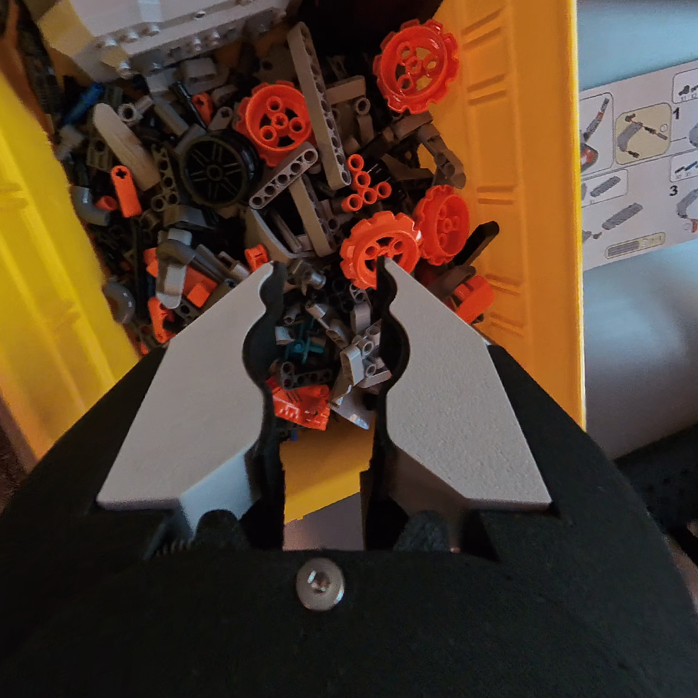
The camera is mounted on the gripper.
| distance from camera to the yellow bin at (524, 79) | 156 mm. |
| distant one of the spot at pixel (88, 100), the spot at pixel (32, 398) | The spot at pixel (88, 100). |
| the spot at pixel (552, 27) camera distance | 138 mm. |
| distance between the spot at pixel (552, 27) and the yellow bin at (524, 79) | 20 mm. |
